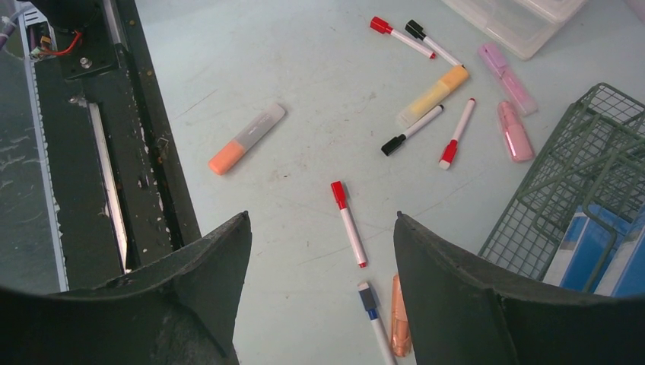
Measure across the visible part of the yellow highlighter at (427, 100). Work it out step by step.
Physical size: about 11.8 cm
Opposite edges: (400, 124), (465, 69)
Size in pixels = sqrt((465 - 400)^2 + (124 - 69)^2) = 85 px
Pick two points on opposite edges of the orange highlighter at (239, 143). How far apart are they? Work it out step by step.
Physical size: about 11.9 cm
Opposite edges: (213, 170), (279, 106)
Size in pixels = sqrt((279 - 213)^2 + (170 - 106)^2) = 92 px
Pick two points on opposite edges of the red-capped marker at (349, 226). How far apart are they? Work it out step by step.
Physical size: about 10.4 cm
Opposite edges: (335, 181), (363, 267)
Size in pixels = sqrt((363 - 335)^2 + (267 - 181)^2) = 90 px
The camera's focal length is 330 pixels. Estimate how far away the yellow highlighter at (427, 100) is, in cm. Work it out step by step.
Depth = focal length * physical size / size in pixels = 330 * 11.8 / 85 = 45.8 cm
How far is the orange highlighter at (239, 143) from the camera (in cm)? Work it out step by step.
Depth = focal length * physical size / size in pixels = 330 * 11.9 / 92 = 42.7 cm
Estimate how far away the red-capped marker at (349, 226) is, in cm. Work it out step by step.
Depth = focal length * physical size / size in pixels = 330 * 10.4 / 90 = 38.1 cm
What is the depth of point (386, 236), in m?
0.391
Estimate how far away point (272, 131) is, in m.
0.428
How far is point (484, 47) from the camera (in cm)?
45.8
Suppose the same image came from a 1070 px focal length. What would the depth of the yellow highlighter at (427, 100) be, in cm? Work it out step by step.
Depth = focal length * physical size / size in pixels = 1070 * 11.8 / 85 = 148.5 cm
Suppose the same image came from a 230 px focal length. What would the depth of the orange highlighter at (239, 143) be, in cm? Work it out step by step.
Depth = focal length * physical size / size in pixels = 230 * 11.9 / 92 = 29.8 cm
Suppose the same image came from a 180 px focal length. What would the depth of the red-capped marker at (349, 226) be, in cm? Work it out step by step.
Depth = focal length * physical size / size in pixels = 180 * 10.4 / 90 = 20.8 cm
